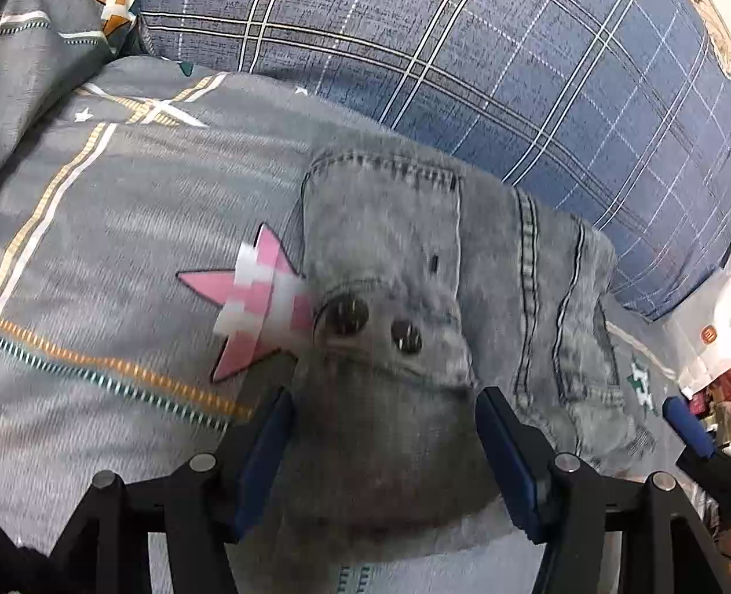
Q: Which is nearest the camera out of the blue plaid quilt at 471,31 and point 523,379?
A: Point 523,379
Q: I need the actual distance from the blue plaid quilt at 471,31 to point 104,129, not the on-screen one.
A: ~32.4 cm
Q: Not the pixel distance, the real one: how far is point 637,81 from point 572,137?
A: ~12.8 cm
